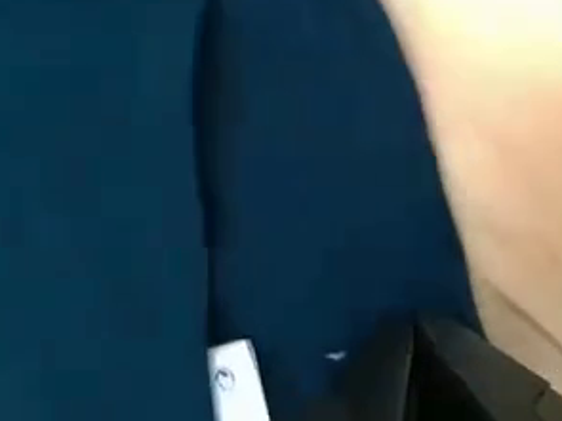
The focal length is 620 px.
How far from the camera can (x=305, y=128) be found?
10.5 cm

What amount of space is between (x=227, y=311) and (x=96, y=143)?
0.132 feet

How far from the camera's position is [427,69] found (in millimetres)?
97

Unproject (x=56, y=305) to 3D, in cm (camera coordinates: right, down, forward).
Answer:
(-4.5, 1.9, 12.8)

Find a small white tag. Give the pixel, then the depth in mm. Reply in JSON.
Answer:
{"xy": [235, 399], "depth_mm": 114}

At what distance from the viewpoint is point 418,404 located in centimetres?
8.9

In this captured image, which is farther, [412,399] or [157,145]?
[157,145]

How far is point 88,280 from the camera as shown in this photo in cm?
12.4

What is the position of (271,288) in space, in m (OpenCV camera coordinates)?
(-0.001, 0.014, 0.110)

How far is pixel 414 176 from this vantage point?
99 mm

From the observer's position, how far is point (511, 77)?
92 millimetres

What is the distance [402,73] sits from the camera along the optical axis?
9.8 cm

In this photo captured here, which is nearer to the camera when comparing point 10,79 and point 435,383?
point 435,383

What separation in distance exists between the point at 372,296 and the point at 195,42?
54mm

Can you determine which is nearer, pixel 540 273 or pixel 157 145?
pixel 540 273

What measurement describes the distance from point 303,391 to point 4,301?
0.067m

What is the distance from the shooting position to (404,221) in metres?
0.100

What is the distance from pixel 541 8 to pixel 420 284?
1.84 inches
